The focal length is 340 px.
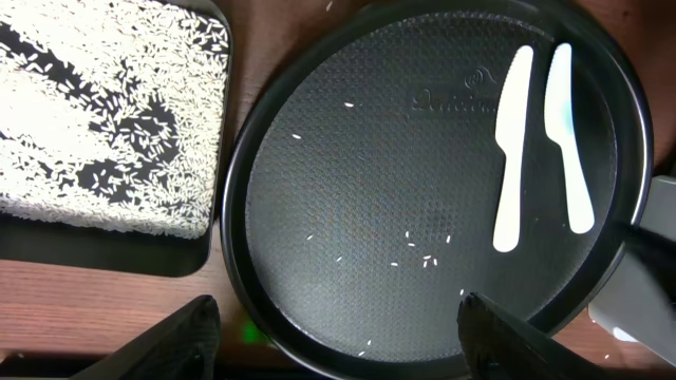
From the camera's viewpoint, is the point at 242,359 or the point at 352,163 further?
the point at 242,359

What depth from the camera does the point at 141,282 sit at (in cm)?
28.9

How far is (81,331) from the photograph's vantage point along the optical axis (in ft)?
0.983

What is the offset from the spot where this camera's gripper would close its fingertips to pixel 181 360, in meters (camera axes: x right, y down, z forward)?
(-0.035, 0.005, -0.019)

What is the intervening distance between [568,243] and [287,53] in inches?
12.06

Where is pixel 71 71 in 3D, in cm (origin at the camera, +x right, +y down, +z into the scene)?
(-17.4, -7.7, 22.0)

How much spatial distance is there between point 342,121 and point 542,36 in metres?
0.160

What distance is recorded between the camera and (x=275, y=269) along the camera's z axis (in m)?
0.294

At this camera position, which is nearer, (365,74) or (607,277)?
(365,74)

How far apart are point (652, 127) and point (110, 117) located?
0.409m

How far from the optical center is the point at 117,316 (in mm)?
298

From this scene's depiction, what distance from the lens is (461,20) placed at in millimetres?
239

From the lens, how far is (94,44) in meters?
0.215

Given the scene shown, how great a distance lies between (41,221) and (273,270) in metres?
0.176

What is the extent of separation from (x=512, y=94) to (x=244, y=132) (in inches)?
8.06

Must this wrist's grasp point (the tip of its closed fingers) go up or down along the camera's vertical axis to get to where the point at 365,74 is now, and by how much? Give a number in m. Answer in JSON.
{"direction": "up", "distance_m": 0.117}

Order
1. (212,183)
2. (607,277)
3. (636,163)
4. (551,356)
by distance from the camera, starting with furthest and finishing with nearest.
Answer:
(607,277) → (636,163) → (212,183) → (551,356)

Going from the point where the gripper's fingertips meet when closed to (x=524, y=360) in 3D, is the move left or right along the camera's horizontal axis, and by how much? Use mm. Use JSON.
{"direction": "right", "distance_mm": 37}

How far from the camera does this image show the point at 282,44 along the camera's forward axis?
23.4 cm

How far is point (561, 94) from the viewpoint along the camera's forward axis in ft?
0.873

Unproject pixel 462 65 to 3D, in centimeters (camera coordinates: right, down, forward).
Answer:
(9.0, -9.2, 25.2)

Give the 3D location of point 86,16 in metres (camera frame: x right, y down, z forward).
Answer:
(-0.157, -0.108, 0.210)

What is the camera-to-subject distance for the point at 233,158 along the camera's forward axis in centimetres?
24.1

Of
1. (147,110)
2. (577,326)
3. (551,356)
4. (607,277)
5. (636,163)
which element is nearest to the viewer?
(551,356)

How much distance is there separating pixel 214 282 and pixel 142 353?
9.94 inches

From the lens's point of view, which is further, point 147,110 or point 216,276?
point 216,276

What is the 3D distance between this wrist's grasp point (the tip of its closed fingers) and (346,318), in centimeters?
24.6
